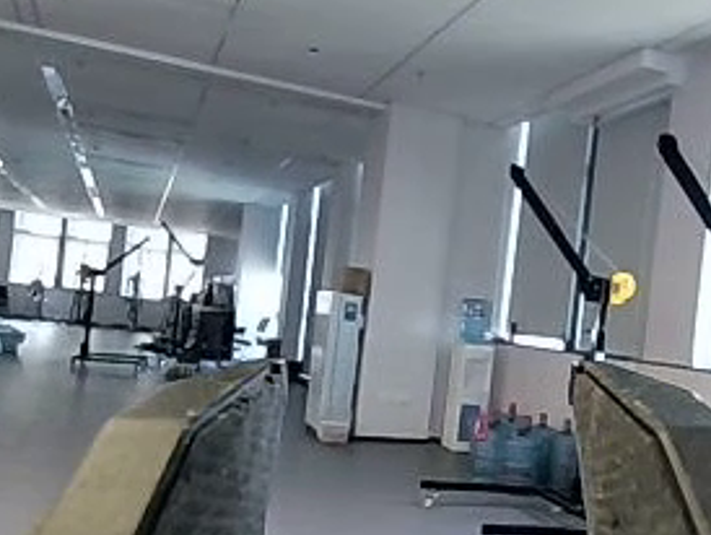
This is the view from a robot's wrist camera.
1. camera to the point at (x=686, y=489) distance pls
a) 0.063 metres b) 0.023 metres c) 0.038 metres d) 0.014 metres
a
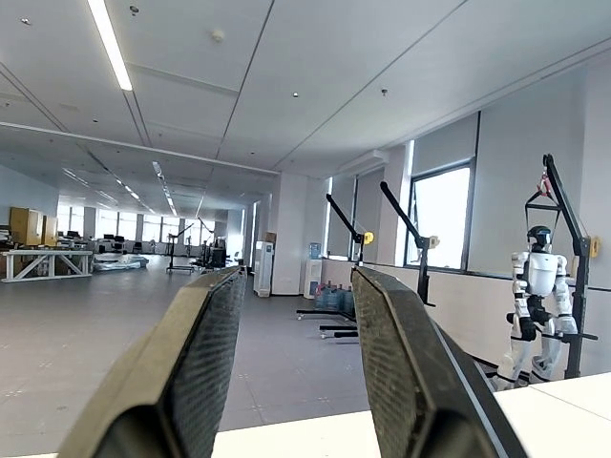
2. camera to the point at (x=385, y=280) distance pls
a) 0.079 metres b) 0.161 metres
a
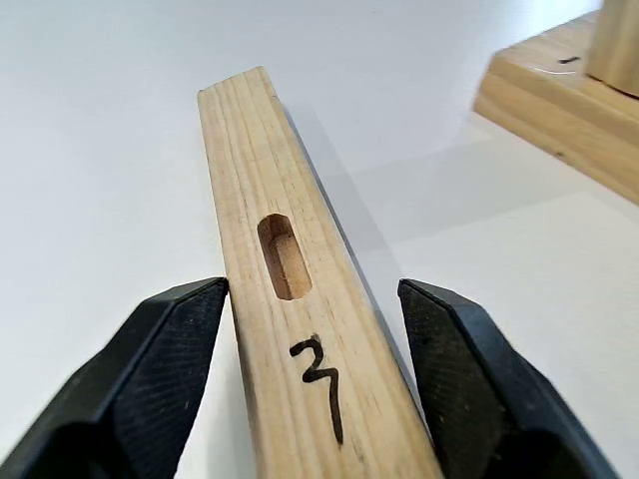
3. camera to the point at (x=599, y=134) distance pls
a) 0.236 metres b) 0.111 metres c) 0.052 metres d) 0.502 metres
b
